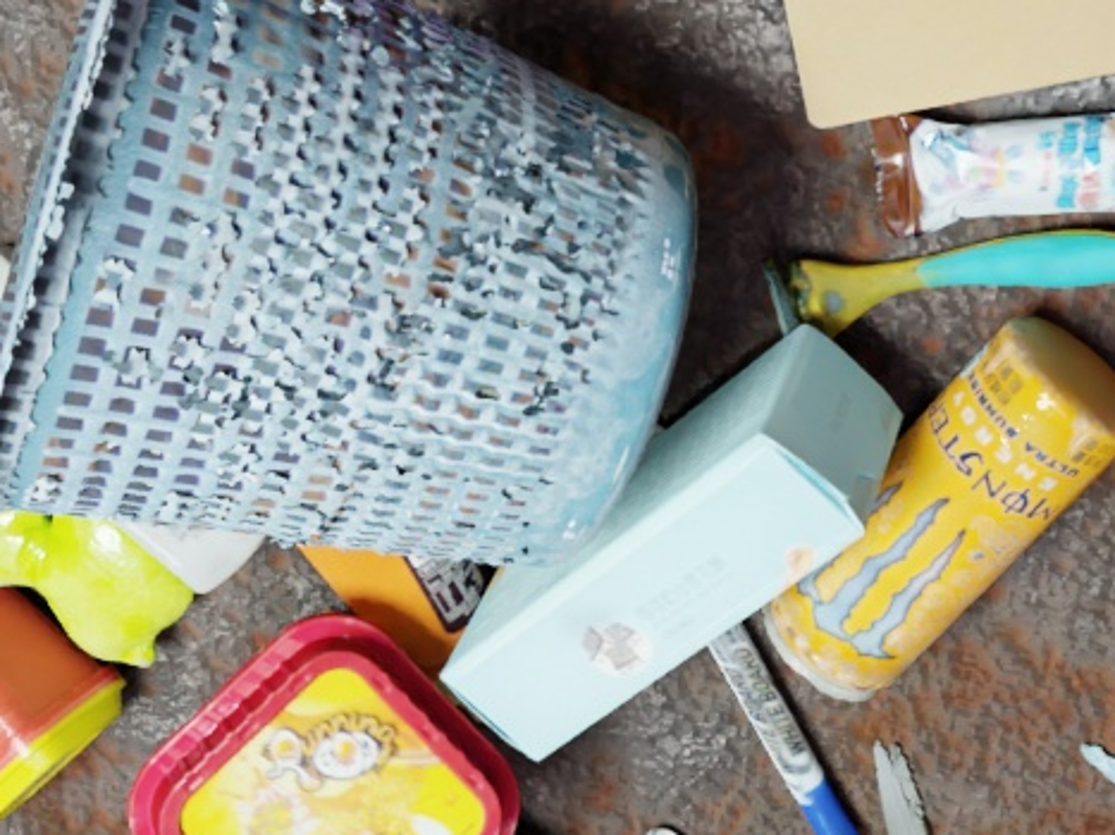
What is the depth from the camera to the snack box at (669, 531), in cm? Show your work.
Edge pixels: (470, 711), (884, 388)
True size parallel to the image plane ≈ 18.2 cm
Size in pixels = √((884 − 470)² + (711 − 388)²) = 525 px
Focal length ≈ 2190 px
Distance from the camera = focal length × true size / size in pixels = 2190 × 18.2 / 525 = 75.9 cm
